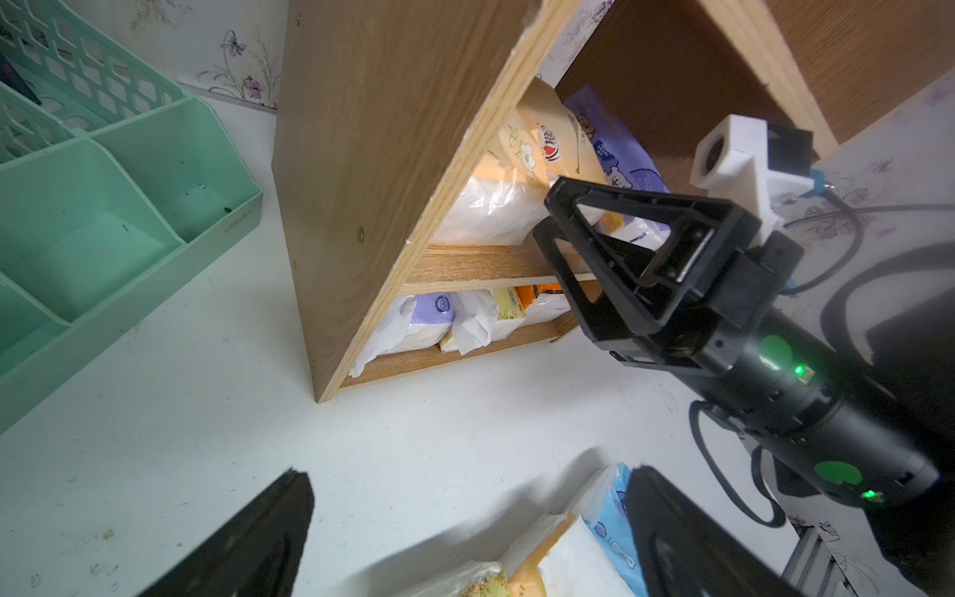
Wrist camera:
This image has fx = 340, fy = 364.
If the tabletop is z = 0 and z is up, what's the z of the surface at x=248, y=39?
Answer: 5.2cm
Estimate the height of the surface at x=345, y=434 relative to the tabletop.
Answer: 0.0cm
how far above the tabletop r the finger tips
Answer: 21.7cm
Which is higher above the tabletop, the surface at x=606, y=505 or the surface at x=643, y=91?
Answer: The surface at x=643, y=91
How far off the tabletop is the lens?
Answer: 30.9cm
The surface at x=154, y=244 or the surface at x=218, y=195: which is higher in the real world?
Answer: The surface at x=154, y=244
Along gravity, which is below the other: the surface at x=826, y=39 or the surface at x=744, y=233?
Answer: The surface at x=744, y=233
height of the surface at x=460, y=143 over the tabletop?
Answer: 25.5cm
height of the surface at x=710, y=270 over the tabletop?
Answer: 26.5cm
